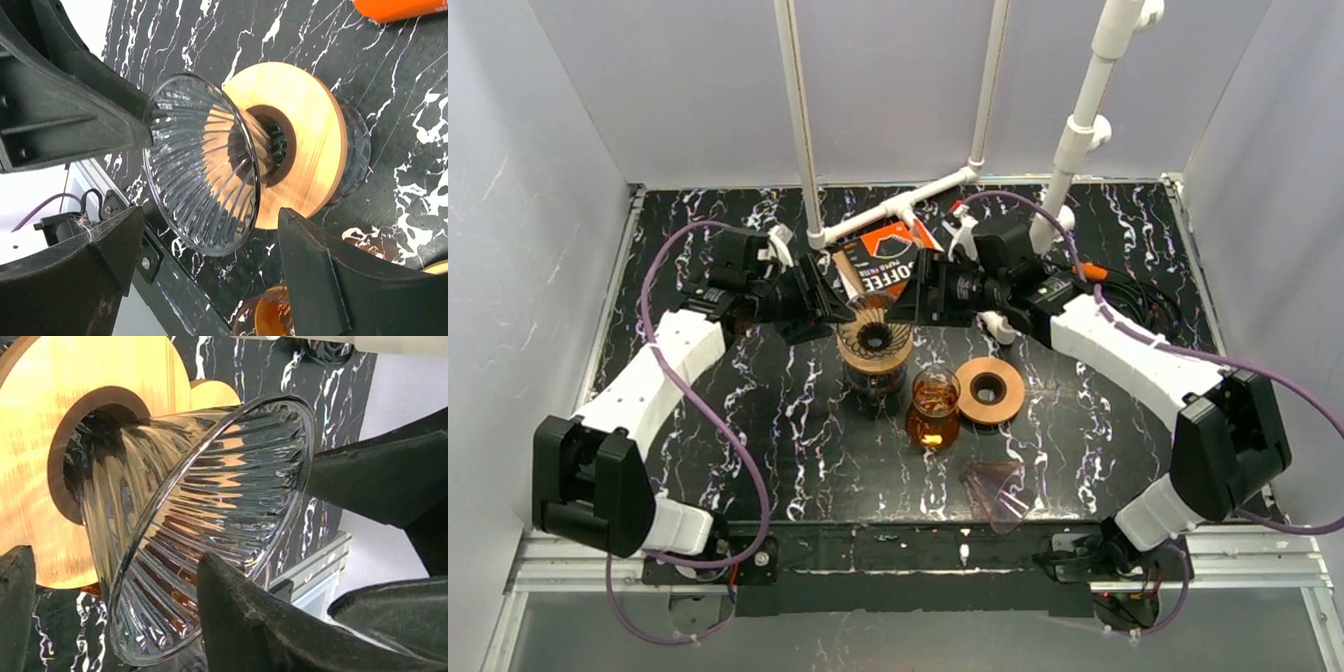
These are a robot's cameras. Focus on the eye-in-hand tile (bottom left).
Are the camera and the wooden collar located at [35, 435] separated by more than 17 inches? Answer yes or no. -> no
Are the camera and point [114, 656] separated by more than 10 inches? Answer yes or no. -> yes
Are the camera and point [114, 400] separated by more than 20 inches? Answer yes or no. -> no
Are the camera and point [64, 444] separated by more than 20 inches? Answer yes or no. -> no
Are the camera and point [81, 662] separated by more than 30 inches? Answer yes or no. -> no
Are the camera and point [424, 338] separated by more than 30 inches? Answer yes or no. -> no
